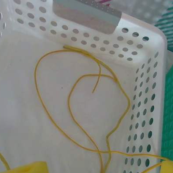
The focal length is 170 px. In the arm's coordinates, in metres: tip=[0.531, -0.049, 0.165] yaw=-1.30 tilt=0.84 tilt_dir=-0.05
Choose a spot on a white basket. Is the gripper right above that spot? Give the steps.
White basket: pixel (149, 87)
Going straight down, the gripper lands at: (68, 167)
Error right in the picture ≈ 0.086 m
Error up in the picture ≈ 0.094 m
Picture right, in the arm's axes = (cos(yaw), sin(yaw)) = (cos(-1.30), sin(-1.30)) = (0.267, -0.964)
Picture up, in the arm's axes = (-sin(yaw), cos(yaw)) = (0.964, 0.267)
Move = error right * picture right + error up * picture up = 0.086 * (0.267, -0.964) + 0.094 * (0.964, 0.267) = (0.114, -0.058) m
New position = tip + move = (0.531, -0.049) + (0.114, -0.058) = (0.645, -0.107) m
Distance to move = sqrt(0.114^2 + (-0.058)^2) = 0.128 m
Lined up (within 0.02 m)? 0.128 >= 0.02, so no
